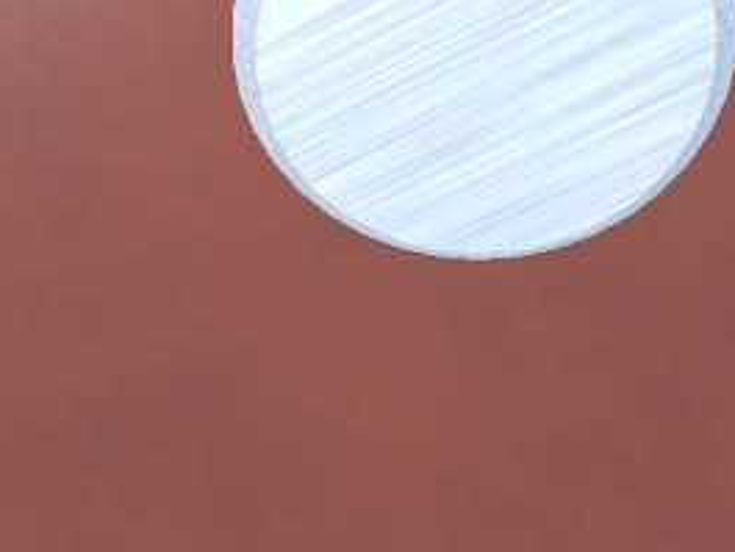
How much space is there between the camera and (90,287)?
0.335 m

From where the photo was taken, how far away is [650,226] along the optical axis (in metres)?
0.314

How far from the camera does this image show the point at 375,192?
0.180 m

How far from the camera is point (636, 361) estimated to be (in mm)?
342

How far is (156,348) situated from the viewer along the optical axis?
347 millimetres
